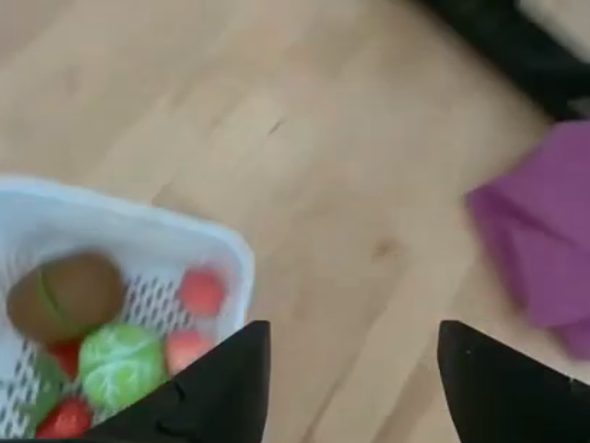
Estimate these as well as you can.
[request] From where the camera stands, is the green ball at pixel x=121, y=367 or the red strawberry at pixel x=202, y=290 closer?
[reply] the green ball
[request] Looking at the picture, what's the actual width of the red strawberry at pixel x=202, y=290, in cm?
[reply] 3 cm
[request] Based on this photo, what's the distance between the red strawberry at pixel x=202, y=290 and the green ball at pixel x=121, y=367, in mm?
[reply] 70 mm
